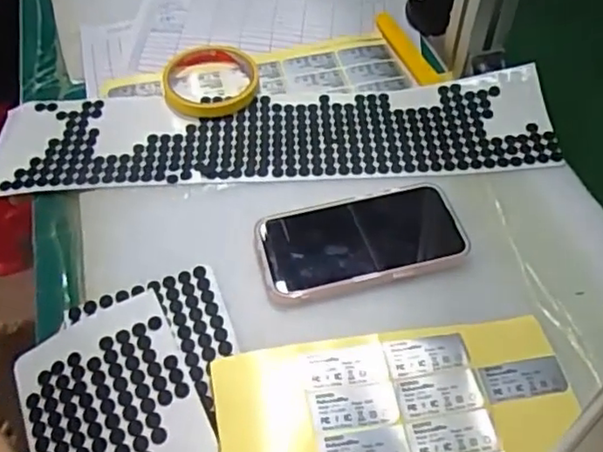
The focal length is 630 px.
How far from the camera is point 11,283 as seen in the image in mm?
1398

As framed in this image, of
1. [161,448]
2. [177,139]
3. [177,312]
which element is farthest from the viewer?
[177,139]

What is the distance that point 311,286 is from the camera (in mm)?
444

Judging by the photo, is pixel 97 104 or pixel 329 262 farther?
pixel 97 104

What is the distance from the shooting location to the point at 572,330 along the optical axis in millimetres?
434

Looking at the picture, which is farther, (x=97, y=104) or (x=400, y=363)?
(x=97, y=104)

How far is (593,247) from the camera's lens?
0.463m

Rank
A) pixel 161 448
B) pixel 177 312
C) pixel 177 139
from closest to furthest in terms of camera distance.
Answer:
1. pixel 161 448
2. pixel 177 312
3. pixel 177 139

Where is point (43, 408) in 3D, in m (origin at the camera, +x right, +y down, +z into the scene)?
(-0.167, 0.119, 0.408)

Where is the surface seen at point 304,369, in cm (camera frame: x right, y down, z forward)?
(0.2, 9.0, 39.8)

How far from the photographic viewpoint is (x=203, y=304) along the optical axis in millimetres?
448

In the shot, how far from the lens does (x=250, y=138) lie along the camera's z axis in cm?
55.5

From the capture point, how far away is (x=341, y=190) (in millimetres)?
503

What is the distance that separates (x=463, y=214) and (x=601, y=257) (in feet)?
0.331

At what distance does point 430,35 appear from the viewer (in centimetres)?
63.8

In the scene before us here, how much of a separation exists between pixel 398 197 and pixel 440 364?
141 mm

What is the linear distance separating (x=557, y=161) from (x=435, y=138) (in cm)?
9.9

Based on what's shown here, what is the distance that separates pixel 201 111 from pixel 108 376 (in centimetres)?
25.5

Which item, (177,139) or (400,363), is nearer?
(400,363)

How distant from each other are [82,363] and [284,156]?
232 millimetres

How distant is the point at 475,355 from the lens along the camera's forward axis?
414 millimetres

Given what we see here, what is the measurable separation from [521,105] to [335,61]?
178mm

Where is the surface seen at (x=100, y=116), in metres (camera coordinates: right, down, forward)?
(-0.181, -0.099, 0.569)
